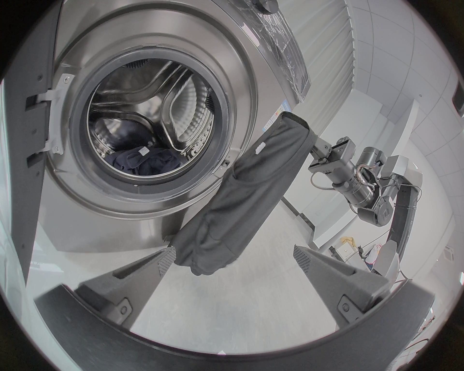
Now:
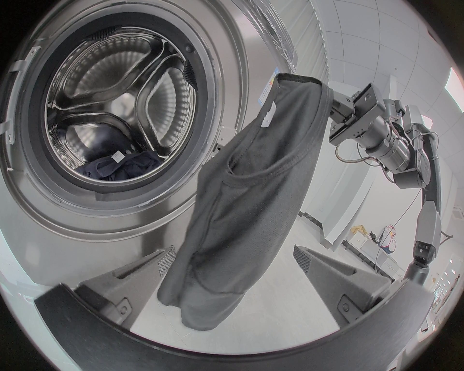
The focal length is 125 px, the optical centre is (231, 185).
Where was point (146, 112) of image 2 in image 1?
[170, 113]
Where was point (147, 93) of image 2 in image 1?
[172, 96]
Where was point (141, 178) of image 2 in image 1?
[164, 176]
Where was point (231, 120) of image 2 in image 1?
[239, 142]
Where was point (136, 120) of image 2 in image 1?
[159, 119]
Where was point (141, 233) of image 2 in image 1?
[161, 215]
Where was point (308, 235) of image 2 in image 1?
[298, 235]
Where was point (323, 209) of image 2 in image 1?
[319, 213]
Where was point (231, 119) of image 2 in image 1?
[238, 141]
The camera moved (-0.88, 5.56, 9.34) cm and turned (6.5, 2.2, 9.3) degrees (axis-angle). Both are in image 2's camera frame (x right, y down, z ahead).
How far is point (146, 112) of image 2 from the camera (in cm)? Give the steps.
Same point in image 1: (170, 113)
Lens distortion: too large to triangulate
Depth by eye ≈ 32.5 cm
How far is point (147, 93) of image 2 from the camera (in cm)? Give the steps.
Same point in image 1: (172, 96)
Lens distortion: too large to triangulate
Depth by eye ≈ 29.1 cm
